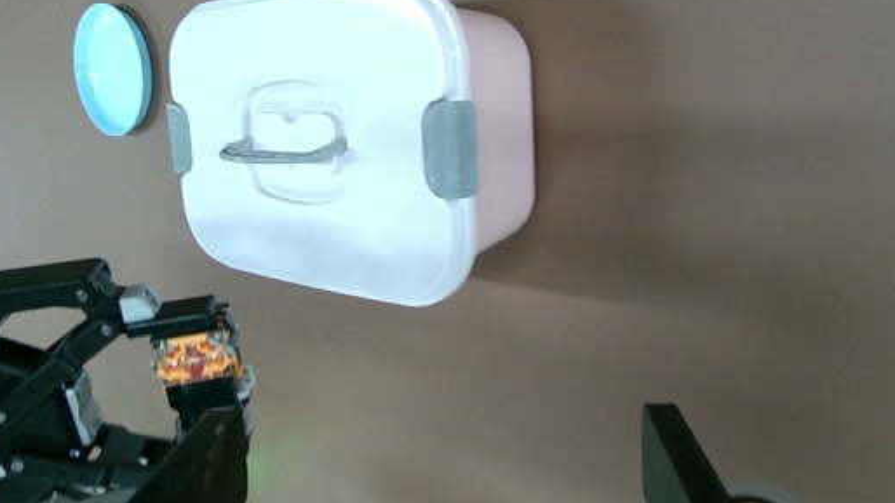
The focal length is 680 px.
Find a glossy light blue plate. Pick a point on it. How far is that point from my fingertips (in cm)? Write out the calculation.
Where the fingertips would meet: at (443, 418), depth ≈ 16.4 cm
Glossy light blue plate: at (110, 47), depth ≈ 93.8 cm
Ahead = object depth − fingertip depth = 93.8 − 16.4 = 77.4 cm
Right of the fingertips ≈ -51.9 cm
Down from the fingertips ≈ -23.6 cm
Straight-line distance = √(ahead² + right² + down²) = √(77.4² + (-51.9)² + (-23.6)²) = 96.1 cm
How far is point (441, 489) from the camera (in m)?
0.722
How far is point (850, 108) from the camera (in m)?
0.451
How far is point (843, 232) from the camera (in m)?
0.465
